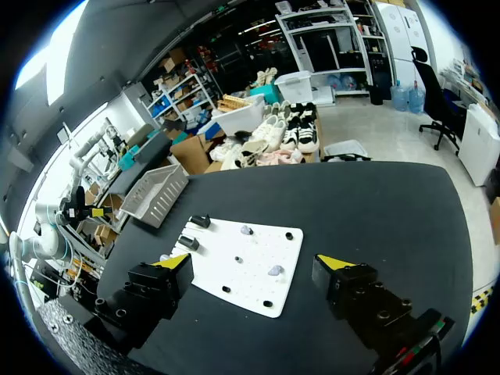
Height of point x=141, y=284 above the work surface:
22 cm.
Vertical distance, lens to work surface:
26 cm.
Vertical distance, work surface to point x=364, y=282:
18 cm.
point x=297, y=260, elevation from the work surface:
0 cm.
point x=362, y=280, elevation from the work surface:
18 cm.
